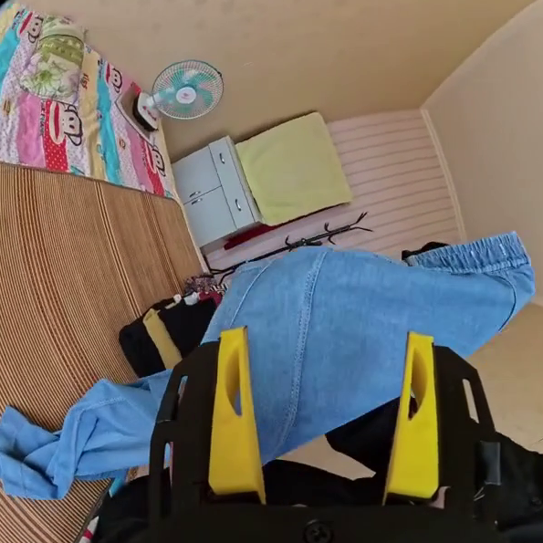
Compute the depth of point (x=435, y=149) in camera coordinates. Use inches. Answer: Roughly 115.6 in.
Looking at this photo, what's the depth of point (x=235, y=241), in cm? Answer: Roughly 291.8 cm.
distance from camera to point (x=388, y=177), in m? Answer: Roughly 2.992 m.
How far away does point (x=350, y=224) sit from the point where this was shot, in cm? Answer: Roughly 301.2 cm.
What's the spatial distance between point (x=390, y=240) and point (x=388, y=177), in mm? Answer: Roughly 822 mm.
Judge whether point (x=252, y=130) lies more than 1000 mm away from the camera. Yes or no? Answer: Yes.
